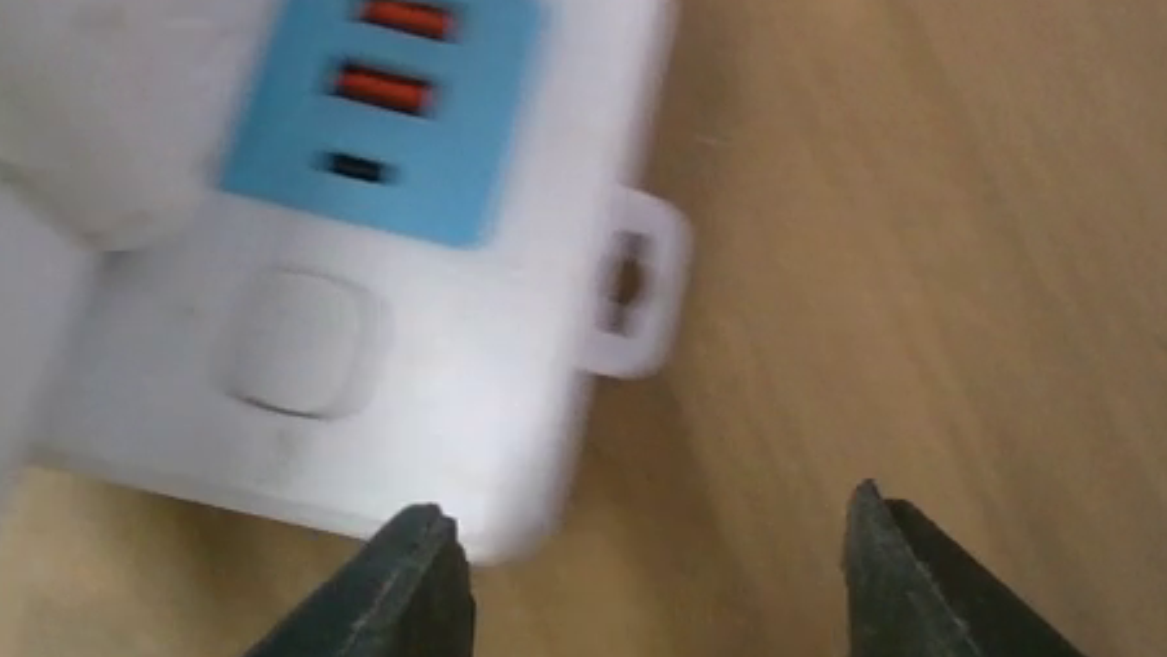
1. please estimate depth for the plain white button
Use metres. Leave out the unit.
0.111
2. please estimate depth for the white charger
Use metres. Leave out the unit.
0.113
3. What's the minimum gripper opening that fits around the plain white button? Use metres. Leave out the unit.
0.014
